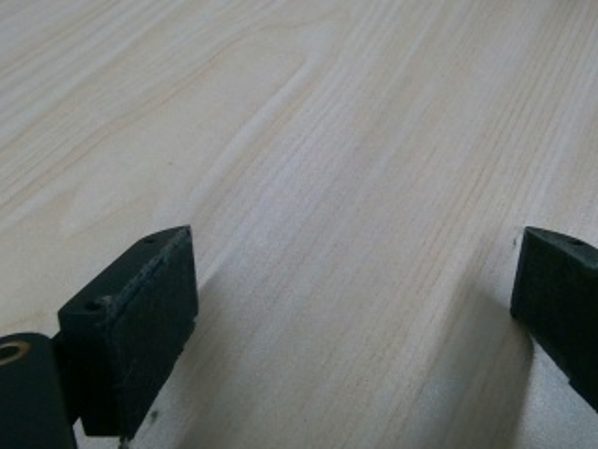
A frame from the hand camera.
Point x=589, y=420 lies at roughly 8.7 cm from the camera.
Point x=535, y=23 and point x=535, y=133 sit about 5.7 cm from each other.
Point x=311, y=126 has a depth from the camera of 13.1 cm.
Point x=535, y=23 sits 15.2 cm from the camera.
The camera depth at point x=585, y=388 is 6.9 cm.
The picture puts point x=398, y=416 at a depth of 9.0 cm.
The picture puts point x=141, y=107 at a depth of 13.8 cm.
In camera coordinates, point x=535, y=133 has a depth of 12.6 cm.
